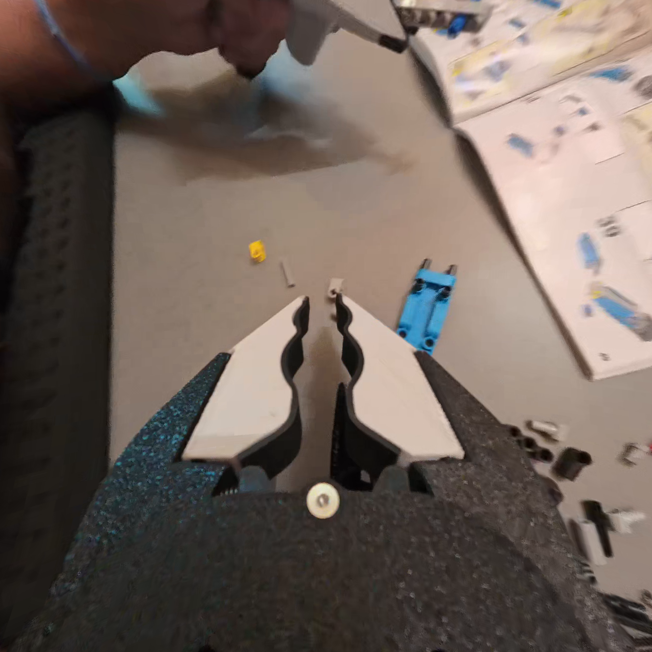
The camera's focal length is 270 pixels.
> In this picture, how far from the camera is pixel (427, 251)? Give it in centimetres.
18.2
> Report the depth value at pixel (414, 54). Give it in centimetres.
21.9
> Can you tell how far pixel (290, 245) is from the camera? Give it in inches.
8.2
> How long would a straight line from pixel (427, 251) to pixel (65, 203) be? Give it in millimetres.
315
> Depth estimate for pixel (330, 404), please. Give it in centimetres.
17.4
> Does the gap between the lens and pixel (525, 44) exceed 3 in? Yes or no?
Yes
